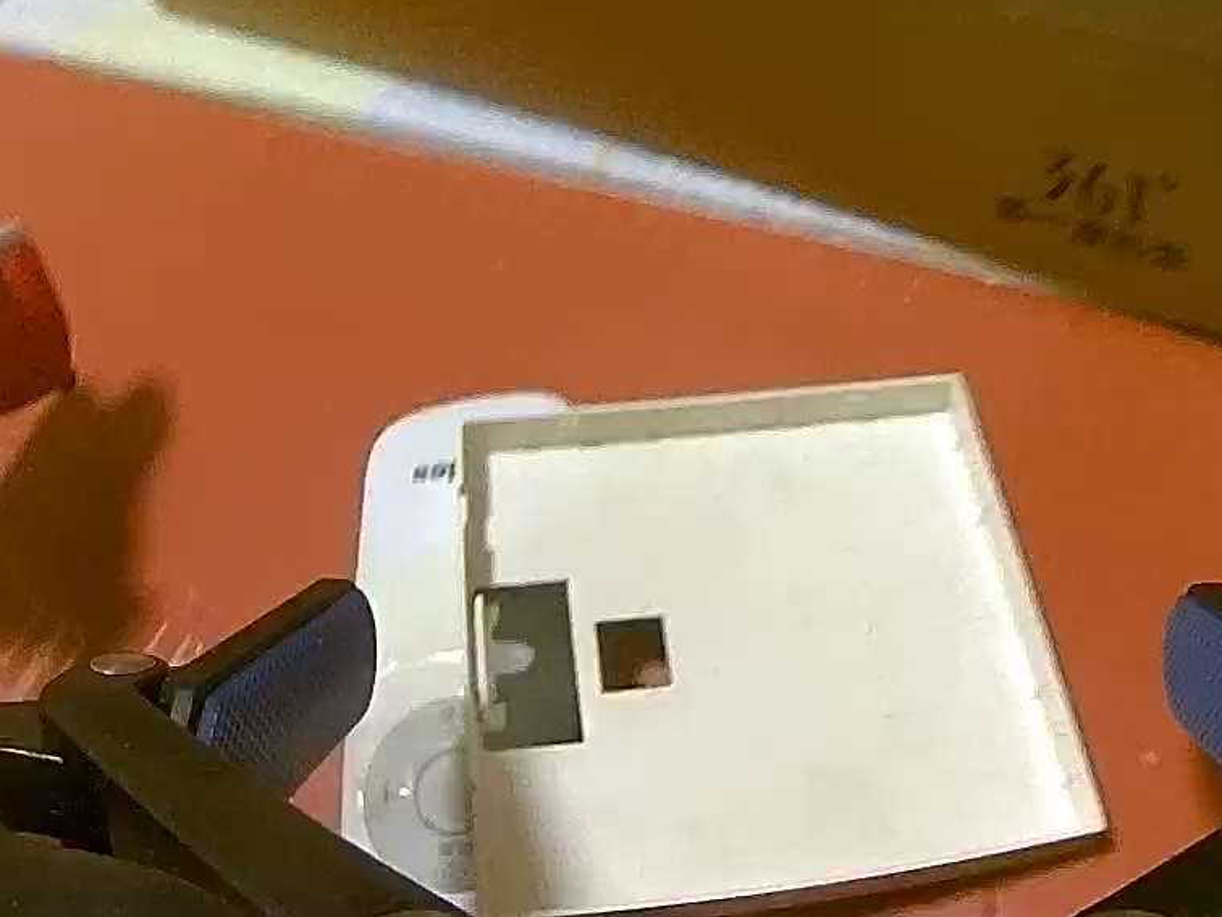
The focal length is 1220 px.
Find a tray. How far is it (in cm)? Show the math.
Pixel: (776, 641)
Endpoints: (471, 674), (1044, 626)
Size in the image = sqrt((1044 - 471)^2 + (674 - 626)^2) = 575 px
Physical size: about 8.9 cm
Distance from the camera = focal length * physical size / size in the image = 1220 * 8.9 / 575 = 18.9 cm
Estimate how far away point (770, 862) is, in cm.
15.5
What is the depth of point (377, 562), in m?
0.196
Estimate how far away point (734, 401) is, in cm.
20.7
